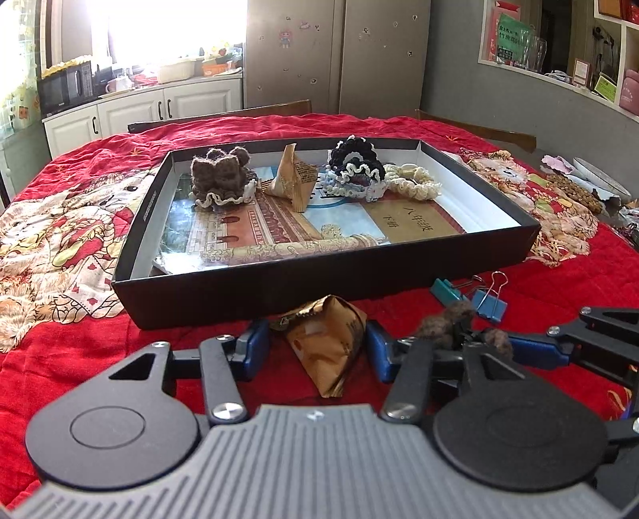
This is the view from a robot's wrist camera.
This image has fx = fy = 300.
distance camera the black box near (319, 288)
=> 17 centimeters
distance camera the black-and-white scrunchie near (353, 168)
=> 25 centimeters
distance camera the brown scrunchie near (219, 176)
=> 24 centimeters
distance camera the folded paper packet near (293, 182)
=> 25 centimeters
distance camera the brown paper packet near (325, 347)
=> 13 centimeters
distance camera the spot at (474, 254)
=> 19 centimeters
